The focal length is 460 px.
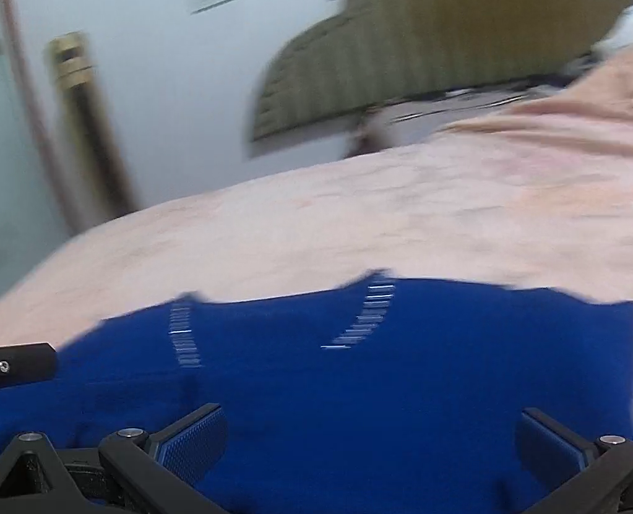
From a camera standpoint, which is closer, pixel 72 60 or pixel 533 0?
pixel 72 60

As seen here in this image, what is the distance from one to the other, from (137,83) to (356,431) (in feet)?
4.851

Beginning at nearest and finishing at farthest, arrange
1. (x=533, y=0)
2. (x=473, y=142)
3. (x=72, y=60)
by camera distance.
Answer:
(x=473, y=142), (x=72, y=60), (x=533, y=0)

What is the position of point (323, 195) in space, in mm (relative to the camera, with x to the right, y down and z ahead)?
(8, -76, 565)

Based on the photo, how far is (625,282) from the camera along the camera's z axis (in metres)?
0.234

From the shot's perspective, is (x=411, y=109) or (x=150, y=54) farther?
(x=150, y=54)

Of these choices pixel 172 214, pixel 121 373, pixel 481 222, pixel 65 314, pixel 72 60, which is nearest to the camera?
pixel 121 373

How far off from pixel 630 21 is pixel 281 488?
34.21 inches

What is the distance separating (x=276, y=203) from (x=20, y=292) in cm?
43.8

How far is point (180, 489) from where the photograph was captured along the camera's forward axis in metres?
0.069

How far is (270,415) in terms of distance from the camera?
228 mm

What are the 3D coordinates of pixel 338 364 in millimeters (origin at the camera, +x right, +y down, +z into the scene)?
(12, 59, 252)

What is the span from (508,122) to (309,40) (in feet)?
3.011

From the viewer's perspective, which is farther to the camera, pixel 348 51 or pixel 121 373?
pixel 348 51

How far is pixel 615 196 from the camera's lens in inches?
13.21

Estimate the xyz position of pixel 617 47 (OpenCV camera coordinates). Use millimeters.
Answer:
(506, -387, 621)

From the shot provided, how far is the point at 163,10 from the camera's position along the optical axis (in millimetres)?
1287

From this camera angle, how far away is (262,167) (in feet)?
4.897

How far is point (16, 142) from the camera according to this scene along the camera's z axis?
4.140 ft

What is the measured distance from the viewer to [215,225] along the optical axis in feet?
1.906

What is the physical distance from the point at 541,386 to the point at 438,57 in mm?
1359

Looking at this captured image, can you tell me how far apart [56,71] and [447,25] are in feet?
3.862

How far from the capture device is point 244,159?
148.1 centimetres
